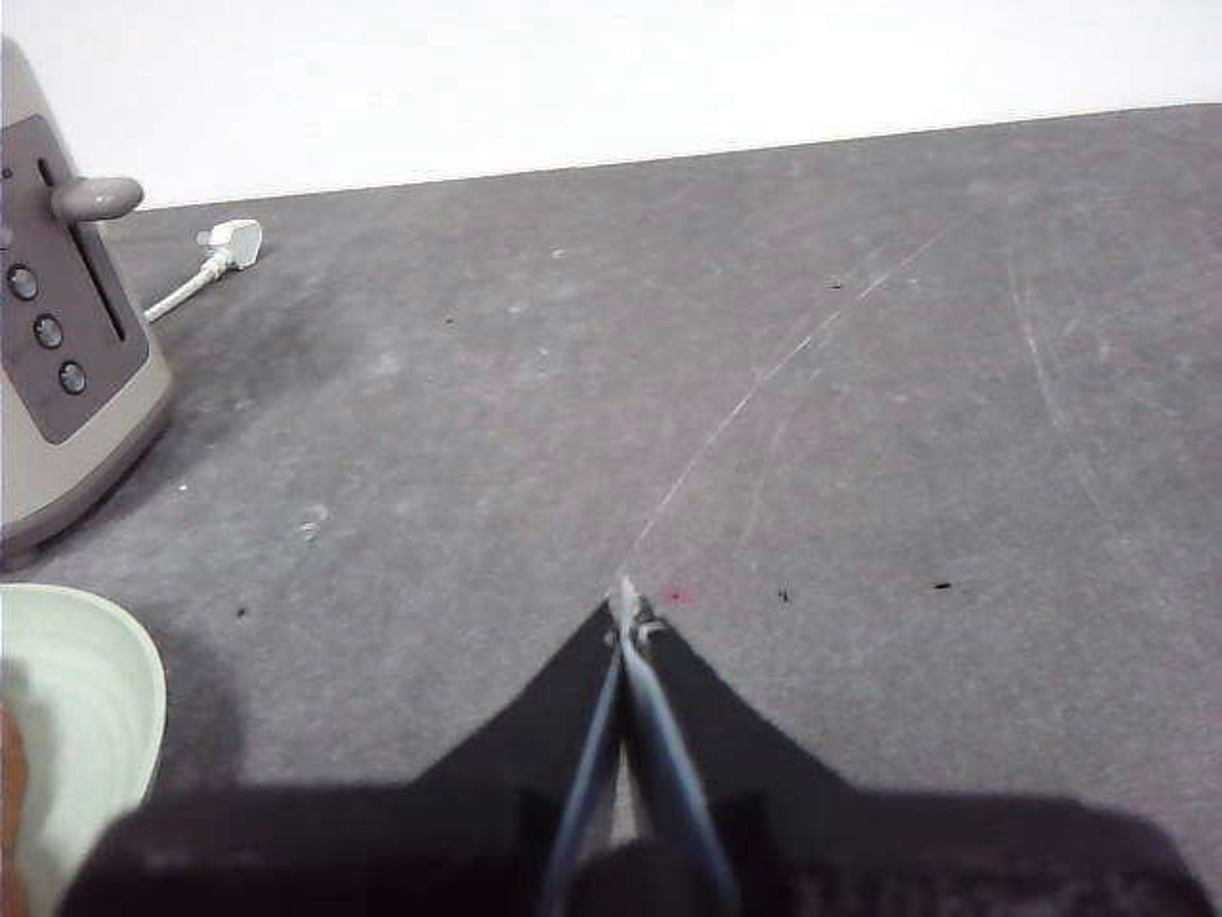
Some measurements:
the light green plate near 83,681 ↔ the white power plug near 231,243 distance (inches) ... 16
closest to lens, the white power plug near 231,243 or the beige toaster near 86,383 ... beige toaster
